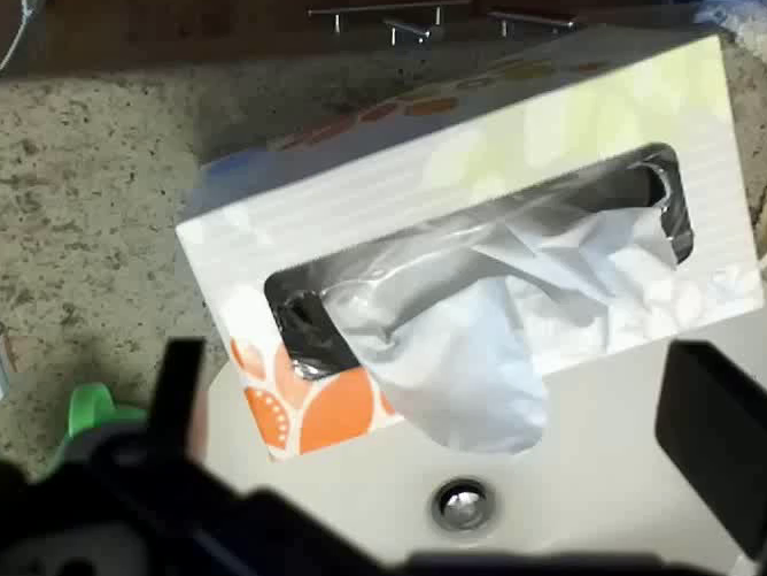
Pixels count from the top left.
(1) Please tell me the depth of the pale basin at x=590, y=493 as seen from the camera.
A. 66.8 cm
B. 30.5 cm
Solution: A.
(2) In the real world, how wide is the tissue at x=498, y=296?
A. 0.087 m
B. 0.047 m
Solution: A.
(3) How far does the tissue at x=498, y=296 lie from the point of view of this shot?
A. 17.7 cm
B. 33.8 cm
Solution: B.
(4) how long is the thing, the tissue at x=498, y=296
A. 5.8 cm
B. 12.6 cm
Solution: B.
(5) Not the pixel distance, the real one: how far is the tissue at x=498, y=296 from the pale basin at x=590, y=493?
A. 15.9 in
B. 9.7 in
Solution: A.
